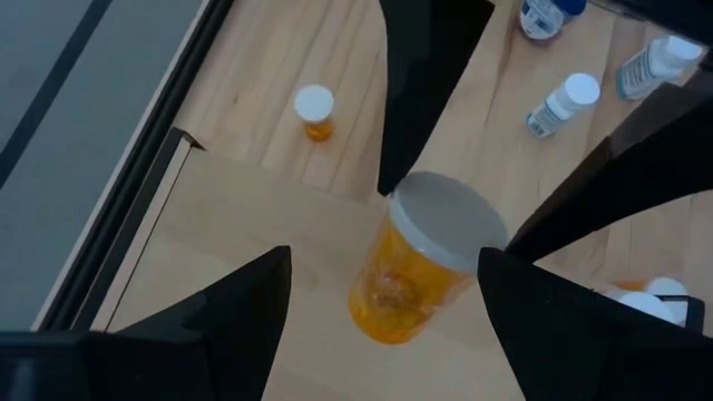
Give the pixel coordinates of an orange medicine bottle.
column 414, row 273

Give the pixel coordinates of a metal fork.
I can't answer that: there isn't a metal fork in the photo.

